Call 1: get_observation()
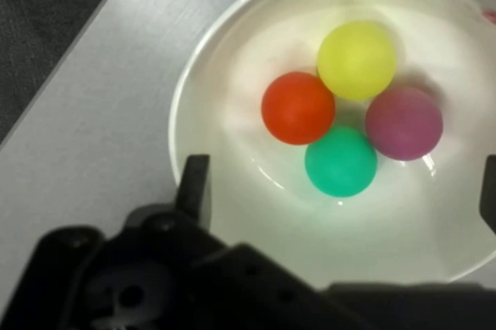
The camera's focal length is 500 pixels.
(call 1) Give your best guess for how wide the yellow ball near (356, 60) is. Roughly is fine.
~0.04 m
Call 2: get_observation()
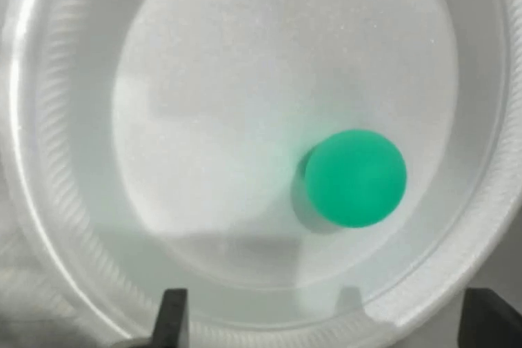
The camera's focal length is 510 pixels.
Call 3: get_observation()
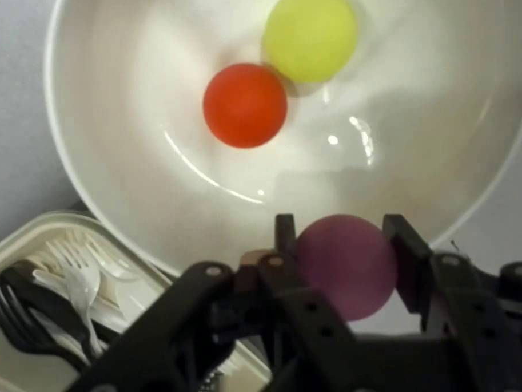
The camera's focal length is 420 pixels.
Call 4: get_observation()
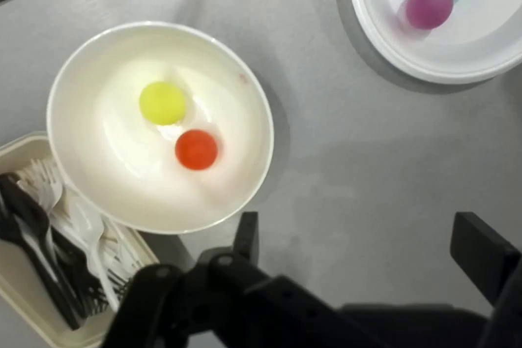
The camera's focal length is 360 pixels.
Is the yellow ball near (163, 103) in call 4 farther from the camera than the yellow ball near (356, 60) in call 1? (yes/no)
yes
